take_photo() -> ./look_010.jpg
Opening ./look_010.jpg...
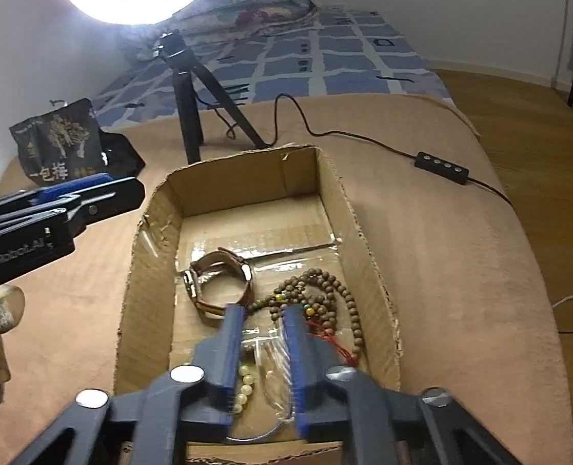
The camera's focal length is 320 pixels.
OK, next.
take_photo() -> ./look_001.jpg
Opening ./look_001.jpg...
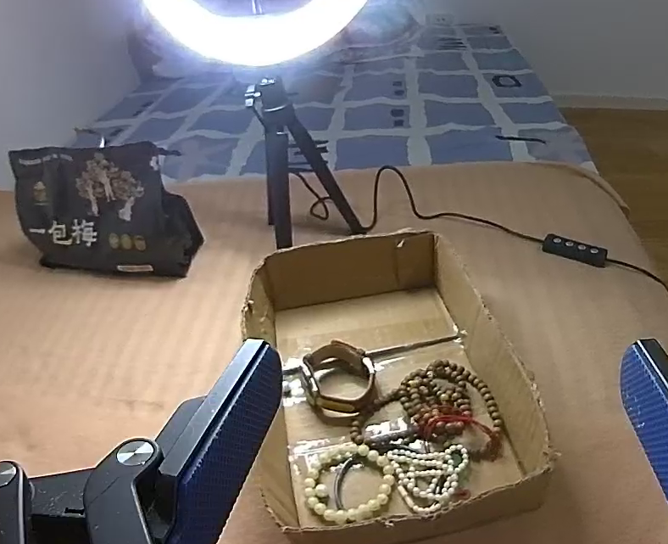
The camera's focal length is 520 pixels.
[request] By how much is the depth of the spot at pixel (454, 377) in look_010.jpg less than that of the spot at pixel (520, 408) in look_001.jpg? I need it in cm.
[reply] 12.9
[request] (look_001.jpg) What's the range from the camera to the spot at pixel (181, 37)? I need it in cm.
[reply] 44.4
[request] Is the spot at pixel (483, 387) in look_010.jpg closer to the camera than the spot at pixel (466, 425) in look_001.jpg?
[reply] Yes
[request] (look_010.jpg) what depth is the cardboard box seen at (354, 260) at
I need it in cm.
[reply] 23.7
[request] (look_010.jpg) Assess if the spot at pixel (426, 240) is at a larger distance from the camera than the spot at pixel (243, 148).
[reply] No
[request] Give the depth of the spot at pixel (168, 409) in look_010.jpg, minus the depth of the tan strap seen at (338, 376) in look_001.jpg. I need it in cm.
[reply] -35.5
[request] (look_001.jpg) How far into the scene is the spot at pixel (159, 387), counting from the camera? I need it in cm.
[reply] 43.2
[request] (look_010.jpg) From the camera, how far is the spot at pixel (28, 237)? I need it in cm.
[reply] 8.5
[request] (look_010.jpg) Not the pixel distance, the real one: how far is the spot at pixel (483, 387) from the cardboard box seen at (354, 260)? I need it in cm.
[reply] 14.9
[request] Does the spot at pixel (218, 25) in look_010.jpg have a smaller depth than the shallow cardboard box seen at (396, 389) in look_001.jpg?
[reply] No
